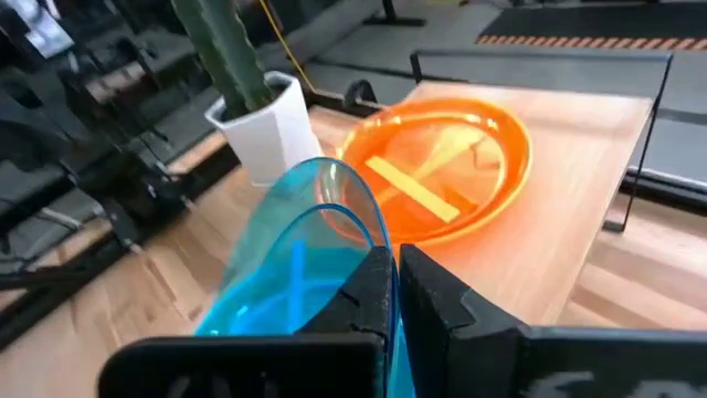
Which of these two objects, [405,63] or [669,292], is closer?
[669,292]

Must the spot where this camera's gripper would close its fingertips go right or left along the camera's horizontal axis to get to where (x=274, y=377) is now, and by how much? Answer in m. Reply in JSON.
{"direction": "left", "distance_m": 0.019}

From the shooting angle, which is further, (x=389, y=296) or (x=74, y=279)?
(x=74, y=279)

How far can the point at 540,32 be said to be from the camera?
236.5 centimetres

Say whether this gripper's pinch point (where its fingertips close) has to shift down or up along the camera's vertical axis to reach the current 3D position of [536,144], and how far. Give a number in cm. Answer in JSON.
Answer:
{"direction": "up", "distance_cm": 5.8}

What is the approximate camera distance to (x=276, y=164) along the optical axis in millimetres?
521

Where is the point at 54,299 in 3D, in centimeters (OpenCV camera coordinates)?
(-48.0, 15.6, 55.3)

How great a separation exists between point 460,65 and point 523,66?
0.42 m

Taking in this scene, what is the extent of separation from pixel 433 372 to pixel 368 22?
401.7cm

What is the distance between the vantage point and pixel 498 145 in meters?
0.26

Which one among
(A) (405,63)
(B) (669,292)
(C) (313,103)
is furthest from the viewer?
(A) (405,63)

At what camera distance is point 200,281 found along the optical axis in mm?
495

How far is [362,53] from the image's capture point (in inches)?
123.45

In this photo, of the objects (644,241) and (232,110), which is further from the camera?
(232,110)

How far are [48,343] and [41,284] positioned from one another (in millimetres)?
91

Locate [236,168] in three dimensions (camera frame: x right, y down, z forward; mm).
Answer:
(-237, -57, 677)

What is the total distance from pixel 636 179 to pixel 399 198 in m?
0.27

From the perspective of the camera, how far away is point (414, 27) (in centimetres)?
317.3

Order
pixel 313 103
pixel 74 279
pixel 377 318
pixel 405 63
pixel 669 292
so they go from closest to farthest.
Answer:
pixel 377 318, pixel 669 292, pixel 74 279, pixel 313 103, pixel 405 63

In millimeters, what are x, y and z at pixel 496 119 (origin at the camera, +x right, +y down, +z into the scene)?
(100, -59, 269)

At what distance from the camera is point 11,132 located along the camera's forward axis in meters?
0.25

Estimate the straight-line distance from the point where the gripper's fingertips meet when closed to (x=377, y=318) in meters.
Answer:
0.05

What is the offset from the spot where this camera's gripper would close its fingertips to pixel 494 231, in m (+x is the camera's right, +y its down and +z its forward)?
(0.070, 0.002, 0.111)

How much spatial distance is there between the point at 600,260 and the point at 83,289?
0.71 metres

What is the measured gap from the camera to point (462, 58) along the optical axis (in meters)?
2.48

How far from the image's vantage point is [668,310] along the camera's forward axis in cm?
29.1

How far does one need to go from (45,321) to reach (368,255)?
68.1 cm
